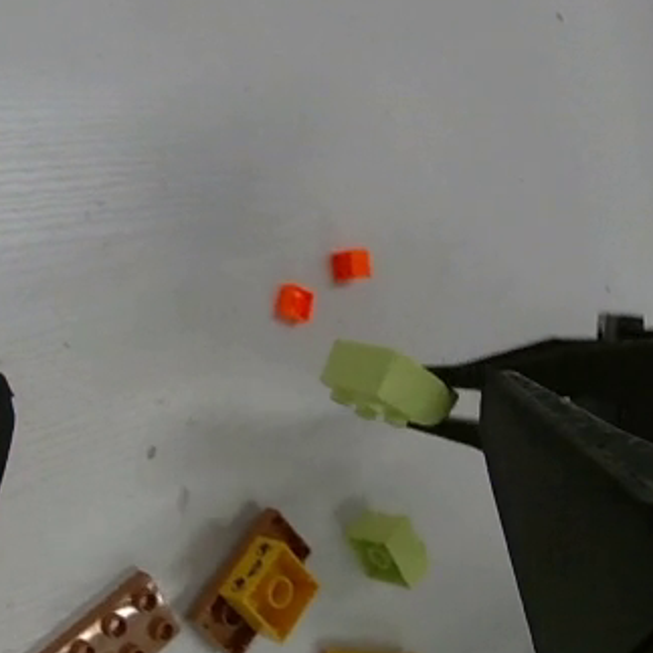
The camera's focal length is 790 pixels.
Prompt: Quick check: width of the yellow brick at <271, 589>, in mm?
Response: 38 mm

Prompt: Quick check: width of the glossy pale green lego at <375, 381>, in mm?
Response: 27 mm

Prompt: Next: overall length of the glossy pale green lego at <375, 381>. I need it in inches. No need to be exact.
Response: 2 in

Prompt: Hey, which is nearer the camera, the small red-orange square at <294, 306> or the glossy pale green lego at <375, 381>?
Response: The glossy pale green lego

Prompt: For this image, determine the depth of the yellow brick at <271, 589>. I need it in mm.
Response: 356 mm

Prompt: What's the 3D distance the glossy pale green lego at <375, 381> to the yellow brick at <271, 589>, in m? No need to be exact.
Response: 0.12 m

